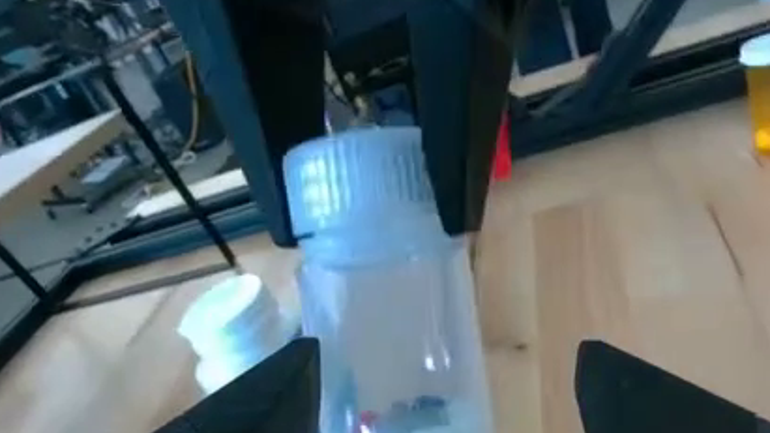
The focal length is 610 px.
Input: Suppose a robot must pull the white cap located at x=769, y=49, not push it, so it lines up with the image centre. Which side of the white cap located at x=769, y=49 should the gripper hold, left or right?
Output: left
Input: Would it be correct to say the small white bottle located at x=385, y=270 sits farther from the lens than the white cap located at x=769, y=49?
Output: no
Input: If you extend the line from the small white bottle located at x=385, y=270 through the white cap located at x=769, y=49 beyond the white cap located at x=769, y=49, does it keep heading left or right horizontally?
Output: right
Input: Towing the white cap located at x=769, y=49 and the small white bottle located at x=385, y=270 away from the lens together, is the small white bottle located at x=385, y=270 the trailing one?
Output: yes
